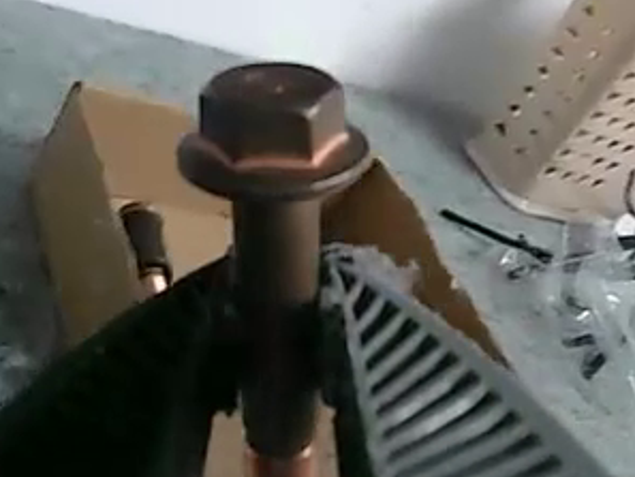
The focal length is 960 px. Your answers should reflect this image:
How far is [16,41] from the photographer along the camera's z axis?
430mm

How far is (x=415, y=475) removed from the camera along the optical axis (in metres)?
0.092

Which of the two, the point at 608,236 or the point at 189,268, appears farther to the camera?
the point at 608,236

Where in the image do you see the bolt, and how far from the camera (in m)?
(274, 326), 0.115 m

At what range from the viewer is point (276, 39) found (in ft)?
1.819

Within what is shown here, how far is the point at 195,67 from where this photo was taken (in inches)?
20.04

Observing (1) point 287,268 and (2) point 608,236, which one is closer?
(1) point 287,268

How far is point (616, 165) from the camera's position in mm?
587

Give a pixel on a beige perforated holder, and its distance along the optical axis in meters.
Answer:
(627, 95), 0.544 meters

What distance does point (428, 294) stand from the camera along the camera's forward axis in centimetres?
39.3

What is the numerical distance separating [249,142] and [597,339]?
0.416 metres

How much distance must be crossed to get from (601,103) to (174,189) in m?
0.272

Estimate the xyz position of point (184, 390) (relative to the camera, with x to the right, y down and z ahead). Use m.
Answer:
(-0.014, 0.016, 0.106)

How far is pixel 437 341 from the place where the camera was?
4.31 inches

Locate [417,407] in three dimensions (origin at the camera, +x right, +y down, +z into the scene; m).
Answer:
(0.010, 0.017, 0.100)

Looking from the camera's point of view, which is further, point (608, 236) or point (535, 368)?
point (608, 236)

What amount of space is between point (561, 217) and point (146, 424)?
0.526 m

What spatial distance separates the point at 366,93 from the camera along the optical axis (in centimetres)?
60.3

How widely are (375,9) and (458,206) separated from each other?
129 mm
